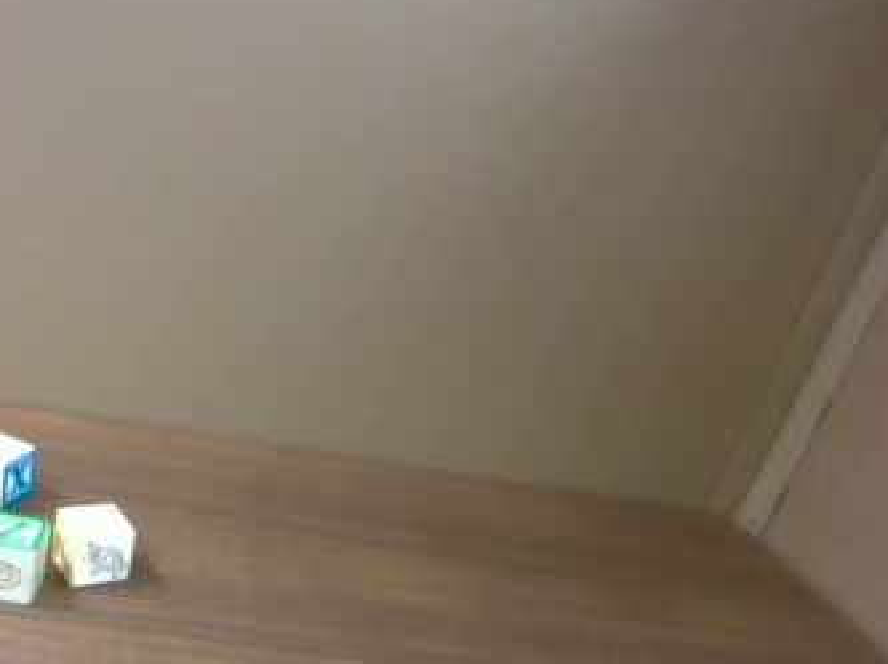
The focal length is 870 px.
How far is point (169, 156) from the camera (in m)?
0.55
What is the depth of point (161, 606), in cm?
43.5
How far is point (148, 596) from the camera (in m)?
0.44
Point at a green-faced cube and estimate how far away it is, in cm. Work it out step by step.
Location: (9, 540)
Endpoints: (1, 597), (14, 516)
Apparent span = √((14 - 1)² + (597 - 516)²) = 82 px
Physical span ≈ 3.9 cm
Depth = focal length · physical span / apparent span = 870 · 3.9 / 82 = 41.4 cm
